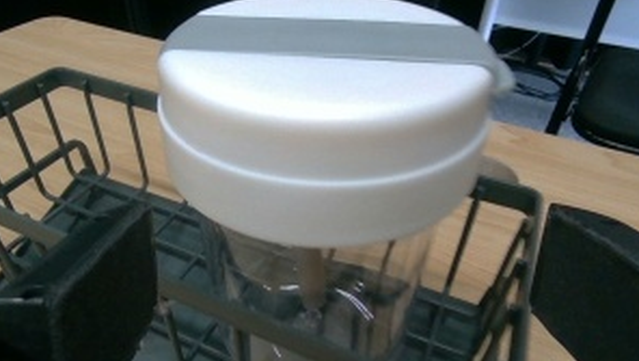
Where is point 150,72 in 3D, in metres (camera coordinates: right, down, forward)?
(-0.170, -0.108, 0.467)

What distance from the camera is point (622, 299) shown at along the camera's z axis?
0.238 ft

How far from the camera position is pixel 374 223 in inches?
3.81

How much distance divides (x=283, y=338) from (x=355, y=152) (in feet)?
0.191

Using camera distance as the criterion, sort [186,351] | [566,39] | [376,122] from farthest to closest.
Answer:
[566,39] → [186,351] → [376,122]

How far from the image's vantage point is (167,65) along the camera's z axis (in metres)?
0.103

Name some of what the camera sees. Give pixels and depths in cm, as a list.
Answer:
- jar (327, 176): 9.0 cm

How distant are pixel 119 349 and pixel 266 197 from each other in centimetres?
3.8

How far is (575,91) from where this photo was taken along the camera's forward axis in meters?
0.854

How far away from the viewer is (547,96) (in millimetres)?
1808

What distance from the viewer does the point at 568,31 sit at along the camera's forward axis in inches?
64.22

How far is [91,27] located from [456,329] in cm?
54.9

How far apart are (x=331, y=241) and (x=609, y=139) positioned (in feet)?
2.796

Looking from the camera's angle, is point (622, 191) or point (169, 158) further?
point (622, 191)

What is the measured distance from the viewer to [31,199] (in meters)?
0.306

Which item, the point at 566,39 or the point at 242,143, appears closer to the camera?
the point at 242,143

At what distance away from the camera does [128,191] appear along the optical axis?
0.824 feet

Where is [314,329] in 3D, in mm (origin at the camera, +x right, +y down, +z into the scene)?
(-2, 40, 122)
